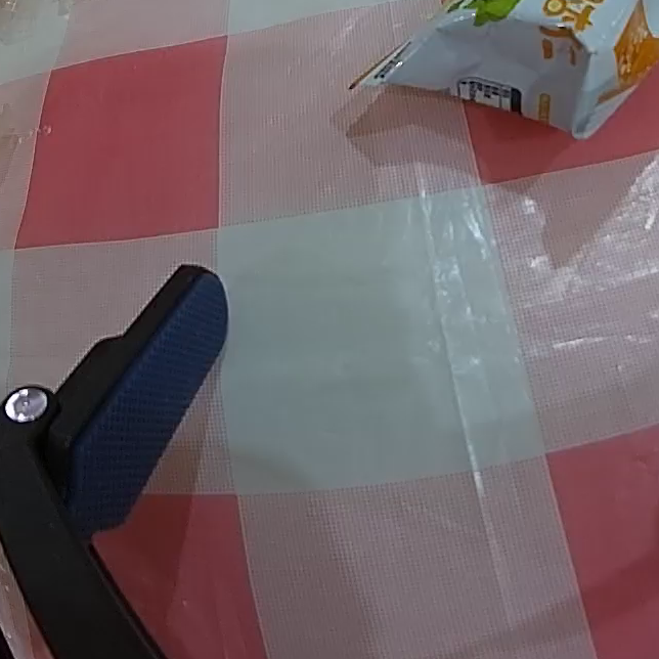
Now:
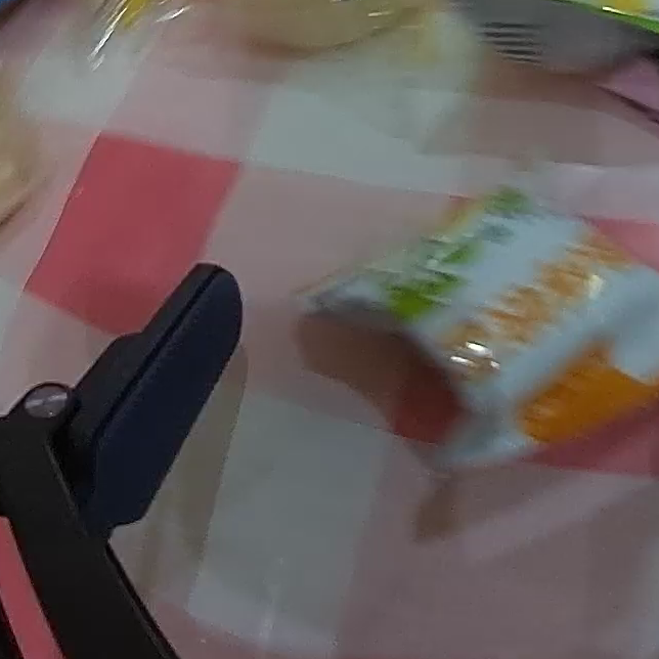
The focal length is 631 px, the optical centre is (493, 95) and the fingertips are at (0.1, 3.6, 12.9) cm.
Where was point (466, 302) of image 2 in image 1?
out of view
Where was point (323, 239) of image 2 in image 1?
[339, 61]
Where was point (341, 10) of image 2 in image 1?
out of view
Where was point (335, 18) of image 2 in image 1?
out of view
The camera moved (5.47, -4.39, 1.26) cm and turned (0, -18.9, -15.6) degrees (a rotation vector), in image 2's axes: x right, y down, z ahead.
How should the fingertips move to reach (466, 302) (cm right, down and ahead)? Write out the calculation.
Match in image 1: out of view, so can't triangulate
Depth ≈ 9.8 cm
Right of the camera ≈ -0.4 cm
Down from the camera ≈ 3.4 cm
Offset = (right, down, depth) - fingertips = (-0.4, 3.4, 9.8) - (0.1, 3.6, 12.9) = (-0.5, -0.2, -3.1) cm
Between the fingers? maybe
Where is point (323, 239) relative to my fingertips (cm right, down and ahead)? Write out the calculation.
Match in image 1: (339, 61)
Lens distortion: small
With the camera's turn undone = (339, 61) rotated by (0, 18.9, 15.6) degrees = (562, 50)
Parallax in x = 562 - 323 = 239 px
Pixels from centre = 562 - 493 = 69 px
Depth = (focal length * move right - pixels from centre * move ahead) / parallax = (631 * 5.47 - 69 * 1.26) / 239 = (3451.57 - 86.94) / 239 = 3364.63 / 239 = 14.1 cm
Right of the camera ≈ -4.0 cm
Down from the camera ≈ 3.4 cm
Offset = (right, down, depth) - fingertips = (-4.0, 3.4, 14.1) - (0.1, 3.6, 12.9) = (-4.1, -0.2, 1.2) cm
Between the fingers? maybe
